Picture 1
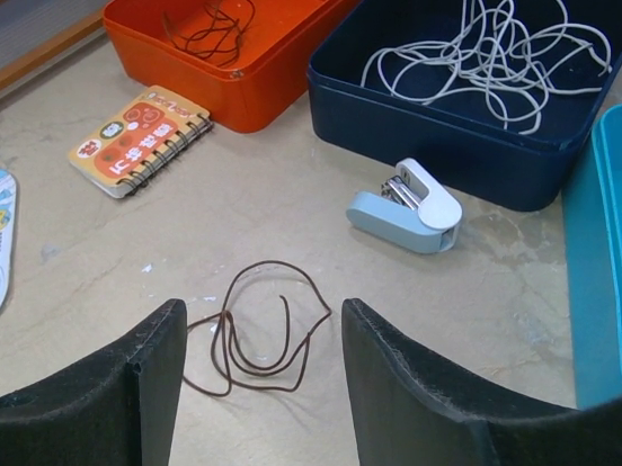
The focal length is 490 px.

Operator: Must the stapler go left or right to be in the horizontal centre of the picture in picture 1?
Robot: Left
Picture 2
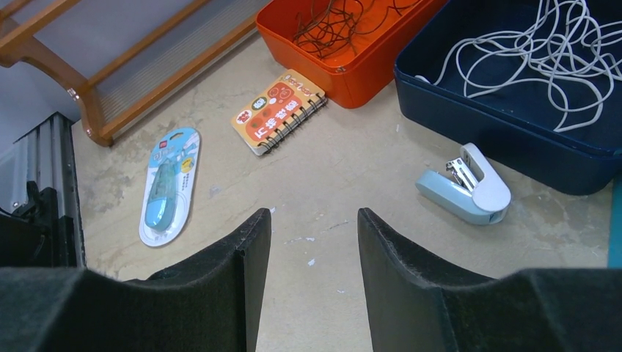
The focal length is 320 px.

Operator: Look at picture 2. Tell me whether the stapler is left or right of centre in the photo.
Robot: Right
